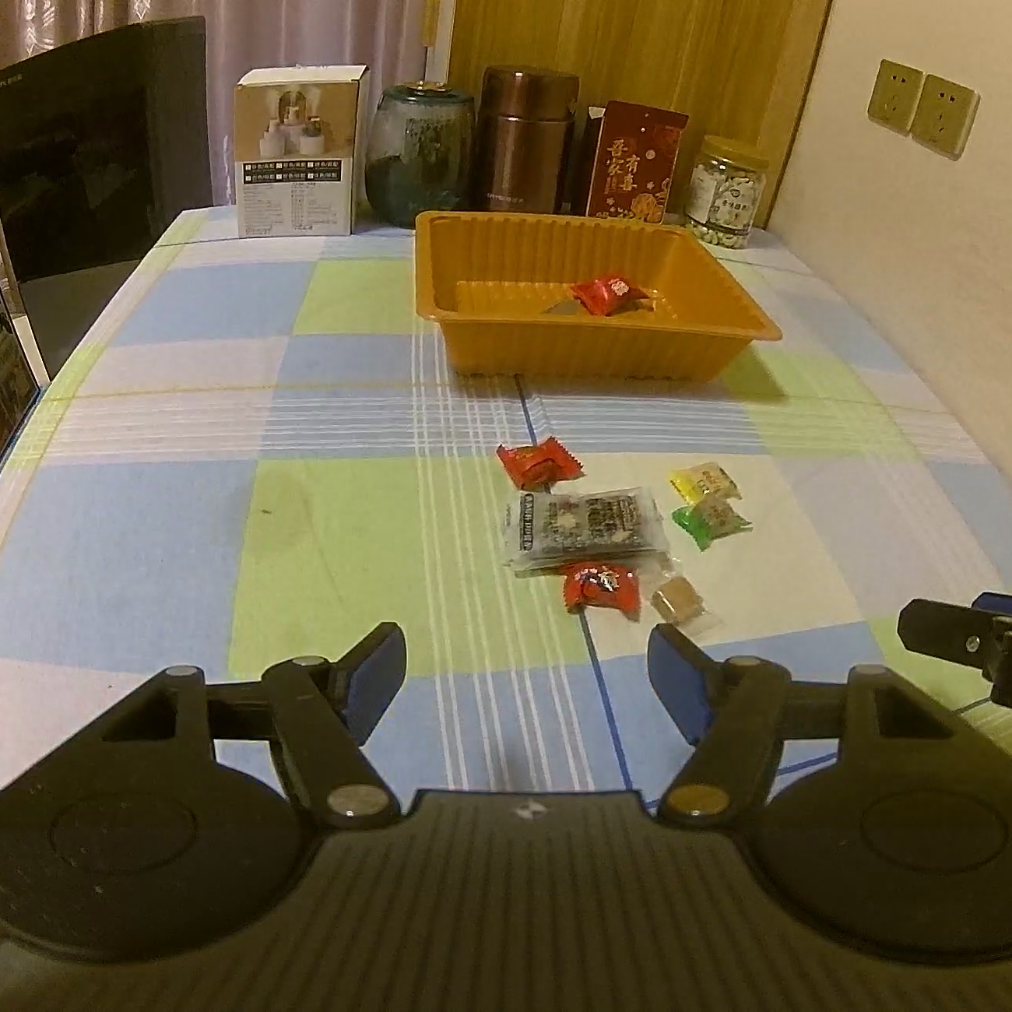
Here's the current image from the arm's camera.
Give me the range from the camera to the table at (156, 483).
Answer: Roughly 11.9 inches.
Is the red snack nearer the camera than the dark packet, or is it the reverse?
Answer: The dark packet sits closer.
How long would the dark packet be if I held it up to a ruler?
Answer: Around 3.1 inches, longest side.
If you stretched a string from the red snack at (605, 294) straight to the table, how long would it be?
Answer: 15.5 inches or so.
